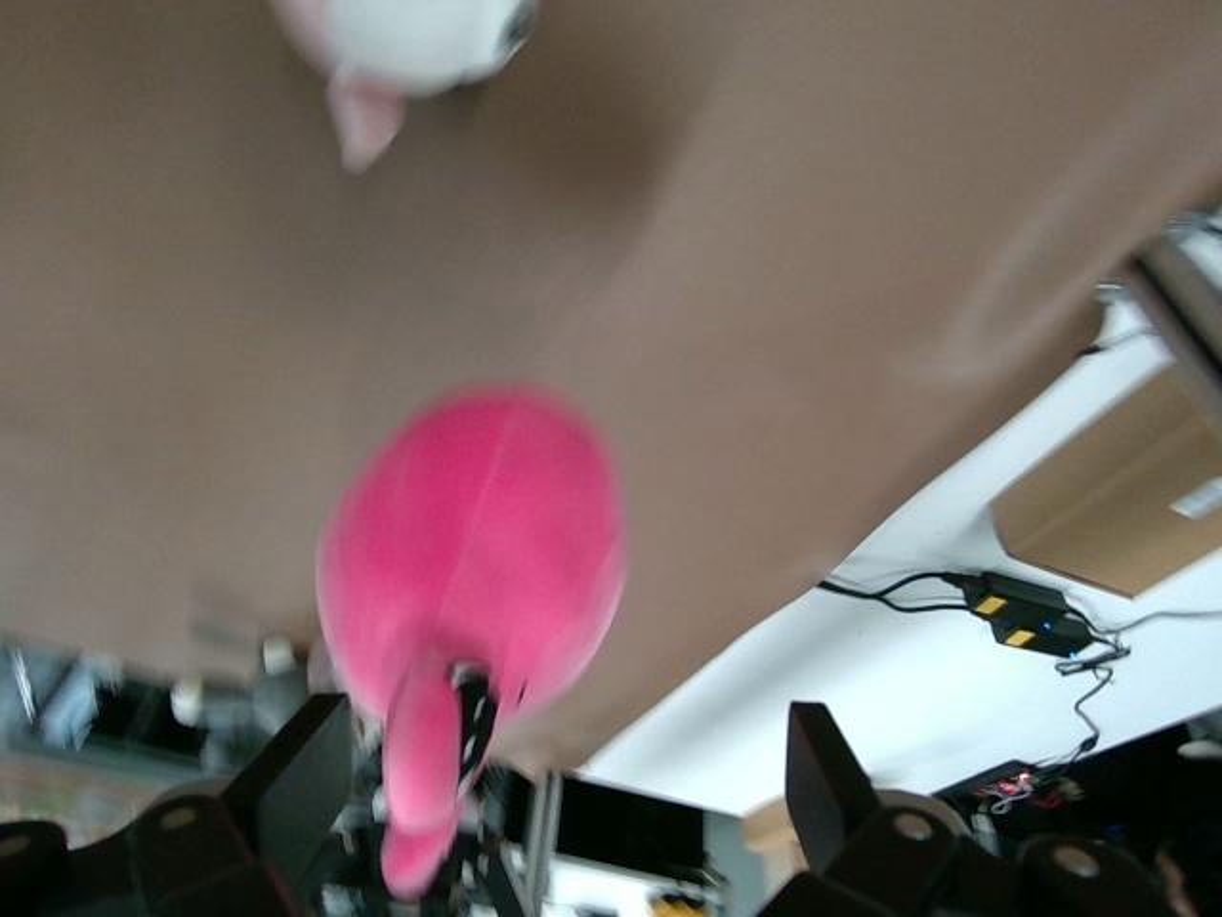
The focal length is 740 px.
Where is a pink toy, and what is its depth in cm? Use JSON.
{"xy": [480, 562], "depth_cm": 27.8}
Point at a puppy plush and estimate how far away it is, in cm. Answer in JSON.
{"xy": [403, 29], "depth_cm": 32.7}
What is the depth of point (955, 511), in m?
0.76
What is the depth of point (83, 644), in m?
1.06
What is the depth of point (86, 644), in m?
1.06
